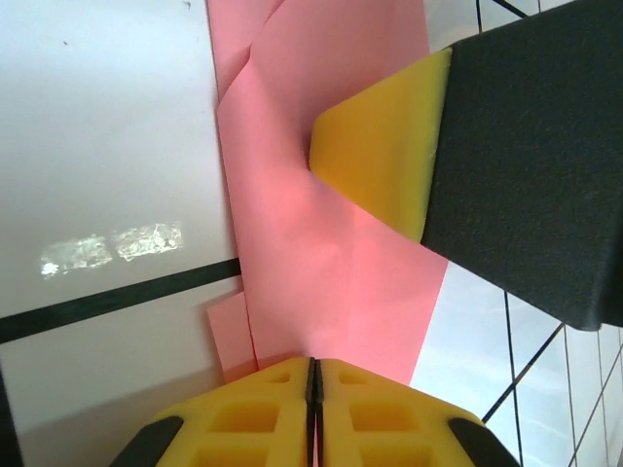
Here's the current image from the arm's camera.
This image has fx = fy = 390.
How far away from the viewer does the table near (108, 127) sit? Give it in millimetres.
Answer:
around 70mm
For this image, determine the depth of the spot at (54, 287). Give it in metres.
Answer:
around 0.064m
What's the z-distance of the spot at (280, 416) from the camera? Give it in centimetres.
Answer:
around 6.4cm
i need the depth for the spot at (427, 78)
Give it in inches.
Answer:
around 2.7in
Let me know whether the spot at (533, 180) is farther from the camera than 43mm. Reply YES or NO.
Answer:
YES
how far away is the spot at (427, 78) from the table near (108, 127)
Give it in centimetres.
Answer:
around 5.9cm
